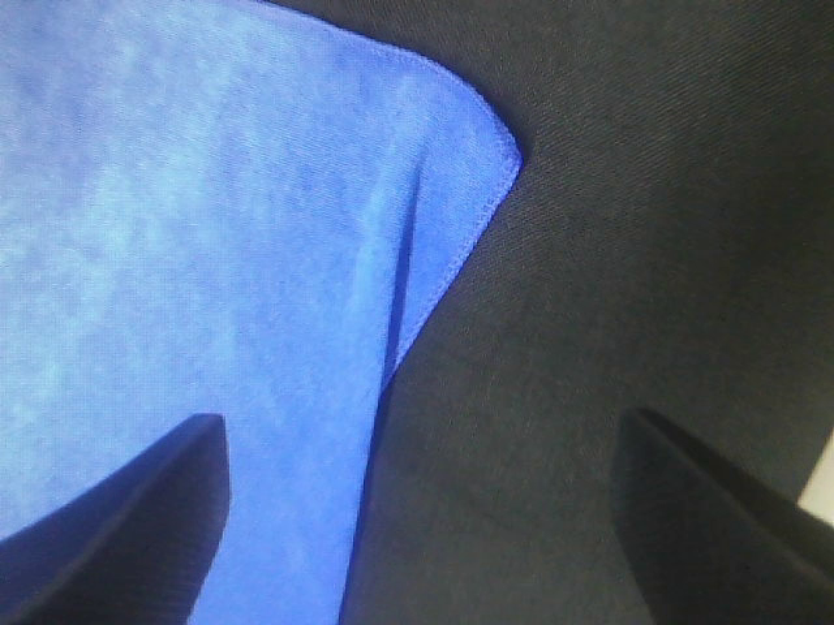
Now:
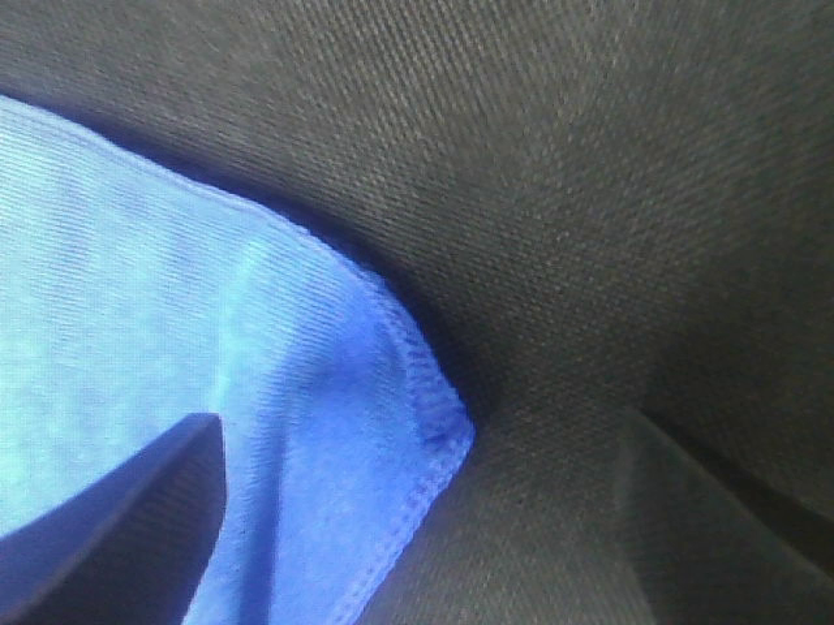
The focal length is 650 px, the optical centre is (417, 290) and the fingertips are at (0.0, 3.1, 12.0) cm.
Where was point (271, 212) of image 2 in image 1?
[420, 56]
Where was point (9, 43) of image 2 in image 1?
out of view
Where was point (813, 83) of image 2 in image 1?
out of view
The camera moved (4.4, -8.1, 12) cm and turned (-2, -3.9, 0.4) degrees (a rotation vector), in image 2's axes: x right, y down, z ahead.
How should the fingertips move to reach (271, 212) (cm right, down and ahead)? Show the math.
Same point in image 1: (420, 56)
Lens distortion: small
Corrected for the turn = (420, 56) rotated by (2, 3.9, -0.4) degrees = (463, 29)
Parallax in x = 463 − 271 = 192 px
Pixels from centre = 463 − 417 = 46 px
Depth = (focal length × move right − pixels from centre × move ahead) ÷ parallax = (650 × 4.4 − 46 × 12) ÷ 192 = (2860 − 552) ÷ 192 = 2308 ÷ 192 = 12.0 cm
Right of the camera = (x − centre x) × depth ÷ focal length = (271 − 417) × 12.0 ÷ 650 = -2.7 cm
Down from the camera = (y − centre y) × depth ÷ focal length = (212 − 290) × 12.0 ÷ 650 = -1.4 cm
Offset = (right, down, depth) − fingertips = (-2.7, -1.4, 12.0) − (0.0, 3.1, 12.0) = (-2.7, -4.5, 0.0) cm
Would closing now pinch that exact spot? no
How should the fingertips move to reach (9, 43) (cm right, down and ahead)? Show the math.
Same point in image 1: out of view, so can't triangulate
Estimated depth ≈ 13.1 cm
Right of the camera = (x − centre x) × depth ÷ focal length = (9 − 417) × 13.1 ÷ 650 = -8.2 cm
Down from the camera = (y − centre y) × depth ÷ focal length = (43 − 290) × 13.1 ÷ 650 = -5.0 cm
Offset = (right, down, depth) − fingertips = (-8.2, -5.0, 13.1) − (0.0, 3.1, 12.0) = (-8.2, -8.1, 1.1) cm
Would closing now pinch that exact spot? no
